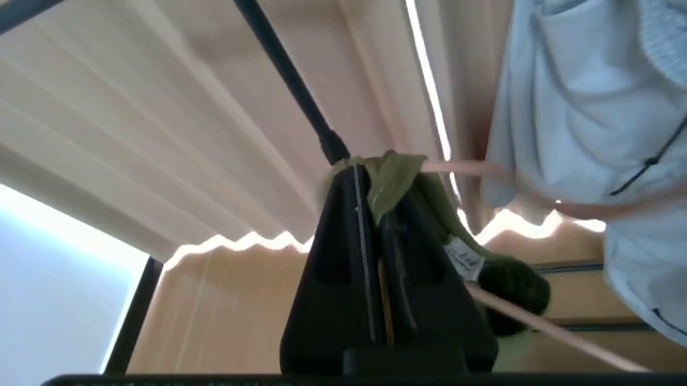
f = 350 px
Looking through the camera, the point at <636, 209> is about 0.479 meters away.
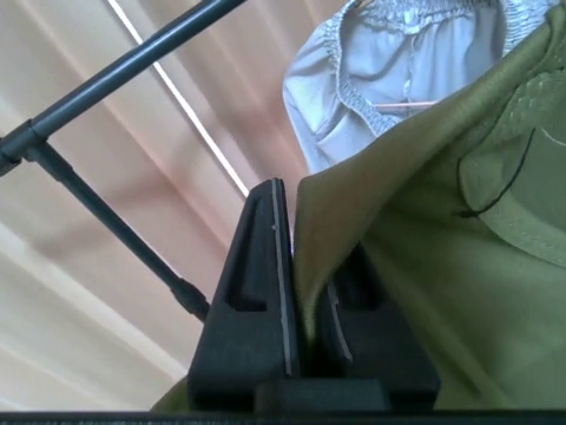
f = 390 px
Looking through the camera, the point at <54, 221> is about 0.747 meters away.
